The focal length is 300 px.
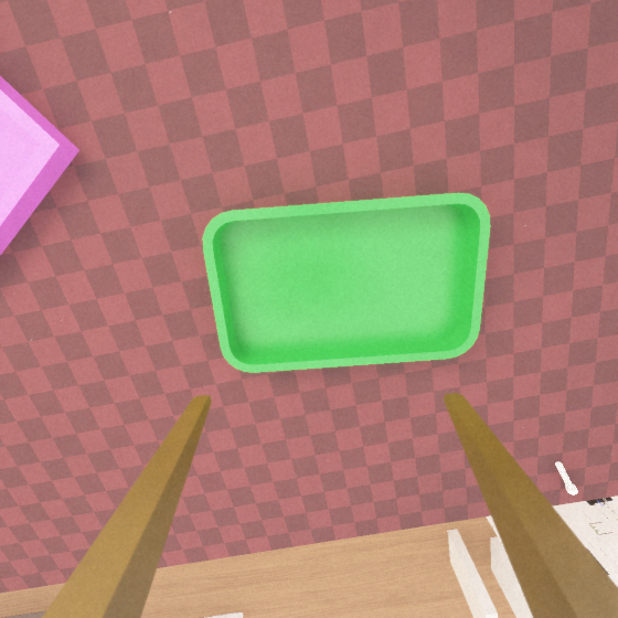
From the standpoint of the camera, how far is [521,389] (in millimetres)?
239

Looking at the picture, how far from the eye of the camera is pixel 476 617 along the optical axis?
133.0 centimetres

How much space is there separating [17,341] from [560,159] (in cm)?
39.1

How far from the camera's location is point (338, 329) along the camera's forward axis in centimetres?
21.9

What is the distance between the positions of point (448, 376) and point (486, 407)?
0.045m

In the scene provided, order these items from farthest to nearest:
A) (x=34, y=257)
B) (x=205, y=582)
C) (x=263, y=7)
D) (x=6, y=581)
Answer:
(x=205, y=582) > (x=6, y=581) > (x=34, y=257) > (x=263, y=7)

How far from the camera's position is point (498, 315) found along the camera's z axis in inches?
8.67

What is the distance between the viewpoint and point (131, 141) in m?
0.184

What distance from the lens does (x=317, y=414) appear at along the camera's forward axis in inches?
9.61

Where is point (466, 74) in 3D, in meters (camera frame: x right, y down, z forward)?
(0.091, -0.136, 0.175)

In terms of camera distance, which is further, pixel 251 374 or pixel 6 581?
pixel 6 581

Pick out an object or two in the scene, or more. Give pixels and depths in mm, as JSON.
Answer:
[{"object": "bolt", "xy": [566, 479], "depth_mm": 260}, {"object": "tray", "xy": [348, 281], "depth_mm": 208}]

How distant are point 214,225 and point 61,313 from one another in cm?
13.7

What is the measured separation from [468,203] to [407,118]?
0.206 feet

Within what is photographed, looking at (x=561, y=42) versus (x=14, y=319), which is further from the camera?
(x=14, y=319)

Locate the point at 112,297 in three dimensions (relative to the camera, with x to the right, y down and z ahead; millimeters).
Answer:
(-139, -8, 213)

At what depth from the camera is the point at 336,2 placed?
165 millimetres

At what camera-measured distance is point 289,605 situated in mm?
1685
